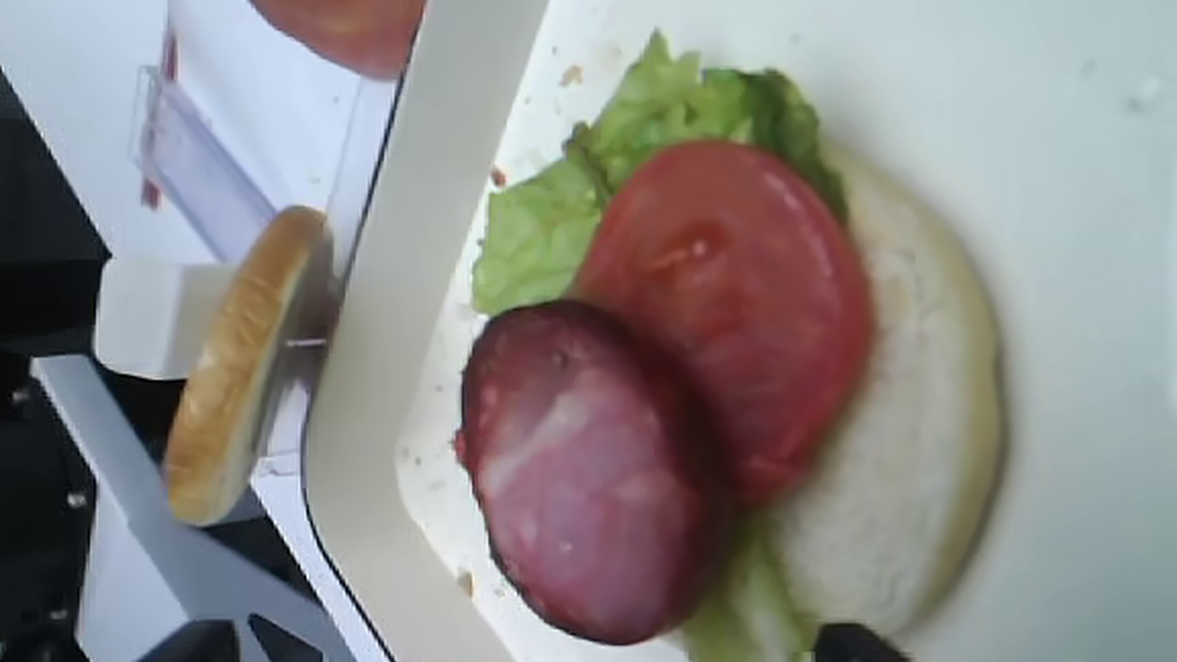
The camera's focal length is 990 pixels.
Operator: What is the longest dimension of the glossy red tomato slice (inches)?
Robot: Around 1.9 inches
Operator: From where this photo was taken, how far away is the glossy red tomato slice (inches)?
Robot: Around 5.9 inches
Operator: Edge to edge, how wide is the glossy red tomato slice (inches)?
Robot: Around 1.2 inches
